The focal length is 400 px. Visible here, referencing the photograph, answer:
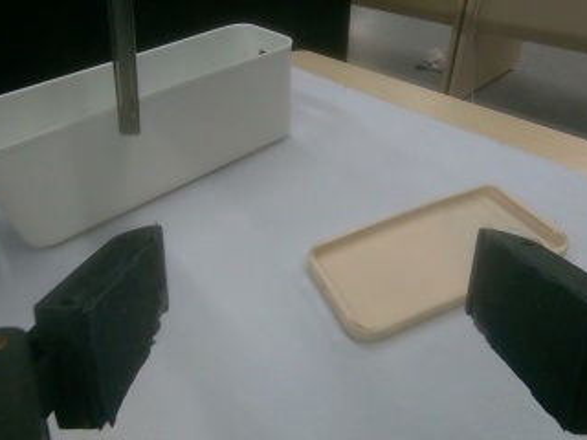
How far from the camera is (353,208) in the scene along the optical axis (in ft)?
1.08

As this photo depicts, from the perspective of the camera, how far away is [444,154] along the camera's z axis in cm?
37.8

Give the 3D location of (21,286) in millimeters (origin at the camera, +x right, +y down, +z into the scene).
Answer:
(-201, 49, 285)

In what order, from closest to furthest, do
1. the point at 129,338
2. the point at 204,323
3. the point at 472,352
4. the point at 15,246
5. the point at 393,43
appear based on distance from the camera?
the point at 129,338, the point at 472,352, the point at 204,323, the point at 15,246, the point at 393,43

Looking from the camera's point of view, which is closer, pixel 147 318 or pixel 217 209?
pixel 147 318

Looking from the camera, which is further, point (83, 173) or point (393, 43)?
point (393, 43)

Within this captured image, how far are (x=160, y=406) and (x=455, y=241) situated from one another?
225mm

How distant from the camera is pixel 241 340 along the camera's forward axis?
24.5cm

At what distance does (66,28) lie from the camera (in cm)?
75.1

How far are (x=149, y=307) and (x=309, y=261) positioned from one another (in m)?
0.21

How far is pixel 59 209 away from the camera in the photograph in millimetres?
297

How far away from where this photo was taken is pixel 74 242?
317 mm

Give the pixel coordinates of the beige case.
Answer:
[433, 255]

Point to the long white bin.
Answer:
(121,138)

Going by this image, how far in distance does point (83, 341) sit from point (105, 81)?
0.36 meters

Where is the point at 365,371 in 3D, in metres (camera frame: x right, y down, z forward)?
(0.041, 0.086, 0.227)

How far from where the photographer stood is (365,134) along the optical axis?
1.358ft

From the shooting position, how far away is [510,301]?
8.6 centimetres

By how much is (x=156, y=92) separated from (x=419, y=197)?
0.23m
